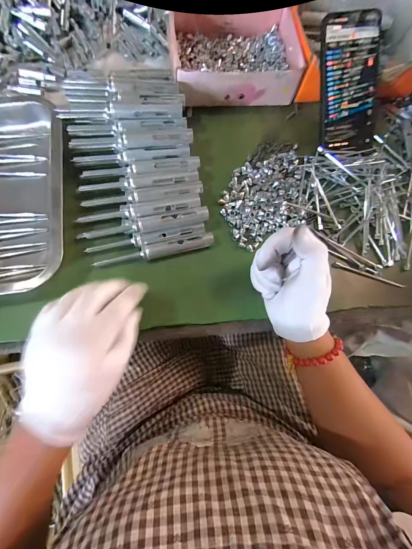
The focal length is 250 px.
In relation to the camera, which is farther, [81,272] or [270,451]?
[81,272]

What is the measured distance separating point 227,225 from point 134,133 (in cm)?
16.2

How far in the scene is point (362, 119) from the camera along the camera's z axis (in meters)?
0.347

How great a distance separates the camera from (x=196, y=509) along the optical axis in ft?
0.533

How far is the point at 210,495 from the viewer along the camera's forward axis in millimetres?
169

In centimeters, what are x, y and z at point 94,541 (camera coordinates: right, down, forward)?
(-6.9, 16.6, 15.5)

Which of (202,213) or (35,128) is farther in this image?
(35,128)

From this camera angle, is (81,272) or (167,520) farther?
(81,272)

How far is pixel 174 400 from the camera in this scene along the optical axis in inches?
15.68

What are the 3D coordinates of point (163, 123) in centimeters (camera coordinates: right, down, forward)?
(-5.3, -18.7, 31.2)

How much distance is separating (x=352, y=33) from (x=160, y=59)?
27.4 cm

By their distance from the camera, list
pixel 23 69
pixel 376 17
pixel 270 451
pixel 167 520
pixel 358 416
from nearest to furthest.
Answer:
pixel 167 520
pixel 270 451
pixel 358 416
pixel 376 17
pixel 23 69

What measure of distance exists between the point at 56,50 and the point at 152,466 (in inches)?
21.67

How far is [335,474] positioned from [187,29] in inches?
22.02

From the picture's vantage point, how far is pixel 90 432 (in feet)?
1.265

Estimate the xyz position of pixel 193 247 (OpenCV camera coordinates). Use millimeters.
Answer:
(-15, -34, 314)

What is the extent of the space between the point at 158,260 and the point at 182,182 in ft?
0.339

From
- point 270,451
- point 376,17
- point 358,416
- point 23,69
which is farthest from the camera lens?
point 23,69

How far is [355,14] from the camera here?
30.6 cm

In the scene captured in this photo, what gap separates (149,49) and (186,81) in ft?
0.447

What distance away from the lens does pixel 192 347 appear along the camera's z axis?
0.463 m

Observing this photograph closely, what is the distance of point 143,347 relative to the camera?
42.0cm

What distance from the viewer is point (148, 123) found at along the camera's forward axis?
1.015 ft
